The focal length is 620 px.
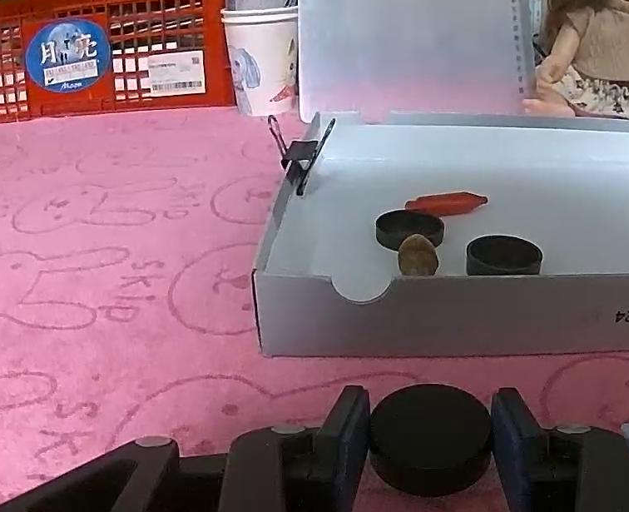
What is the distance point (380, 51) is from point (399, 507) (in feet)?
1.504

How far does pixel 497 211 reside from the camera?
1.080 feet

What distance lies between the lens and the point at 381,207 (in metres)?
0.337

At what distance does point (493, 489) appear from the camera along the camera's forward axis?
6.40 inches

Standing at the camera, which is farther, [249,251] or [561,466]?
[249,251]

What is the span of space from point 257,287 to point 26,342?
111 mm

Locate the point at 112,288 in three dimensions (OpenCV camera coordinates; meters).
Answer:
(-0.094, 0.015, 0.278)

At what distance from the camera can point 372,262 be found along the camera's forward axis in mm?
284

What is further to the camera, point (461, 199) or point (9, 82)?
point (9, 82)

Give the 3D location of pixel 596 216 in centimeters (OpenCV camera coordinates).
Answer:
(15.6, -2.3, 32.2)

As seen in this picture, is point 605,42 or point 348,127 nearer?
point 348,127

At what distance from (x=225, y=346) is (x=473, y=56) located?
42.2 cm

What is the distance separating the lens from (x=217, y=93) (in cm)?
60.8

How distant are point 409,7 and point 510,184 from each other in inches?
10.28

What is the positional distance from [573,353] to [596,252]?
8.9cm

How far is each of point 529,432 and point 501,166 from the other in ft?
1.010

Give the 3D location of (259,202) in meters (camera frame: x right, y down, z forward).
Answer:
(-0.033, -0.031, 0.365)

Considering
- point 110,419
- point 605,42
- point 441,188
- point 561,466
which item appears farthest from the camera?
point 605,42

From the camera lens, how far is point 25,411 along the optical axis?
202 millimetres

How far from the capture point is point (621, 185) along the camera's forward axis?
0.361 meters

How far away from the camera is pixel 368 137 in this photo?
1.350 ft

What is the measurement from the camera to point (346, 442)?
111 mm

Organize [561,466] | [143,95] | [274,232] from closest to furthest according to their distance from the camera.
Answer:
1. [561,466]
2. [274,232]
3. [143,95]
